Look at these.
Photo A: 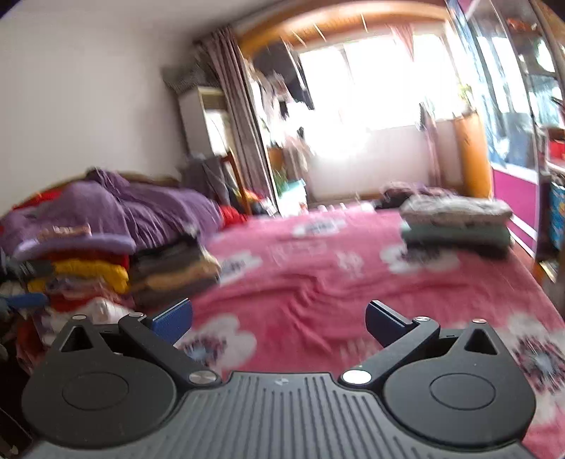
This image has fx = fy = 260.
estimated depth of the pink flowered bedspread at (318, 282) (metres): 0.6
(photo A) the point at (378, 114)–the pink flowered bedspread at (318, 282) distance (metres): 3.2
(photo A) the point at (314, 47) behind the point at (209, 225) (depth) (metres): 1.8
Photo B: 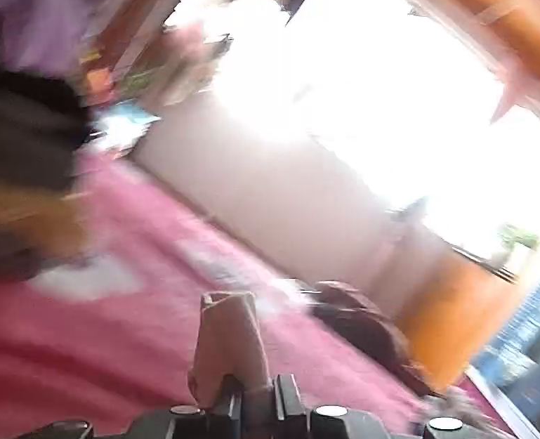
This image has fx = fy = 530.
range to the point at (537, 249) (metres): 2.5
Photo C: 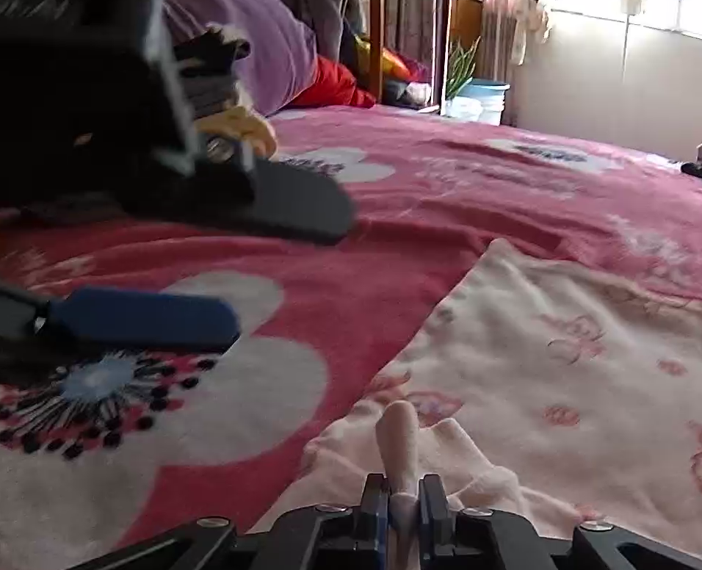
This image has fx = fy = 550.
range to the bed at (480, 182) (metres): 0.6
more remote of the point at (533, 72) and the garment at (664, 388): point at (533, 72)
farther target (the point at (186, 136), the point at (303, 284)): point at (303, 284)
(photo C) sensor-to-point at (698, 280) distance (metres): 0.4
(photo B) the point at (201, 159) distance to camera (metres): 3.5
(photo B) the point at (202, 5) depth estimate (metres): 3.2
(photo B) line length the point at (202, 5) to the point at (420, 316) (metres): 2.5
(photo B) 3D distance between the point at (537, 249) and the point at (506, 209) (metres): 1.1
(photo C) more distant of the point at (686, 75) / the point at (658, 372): point at (686, 75)
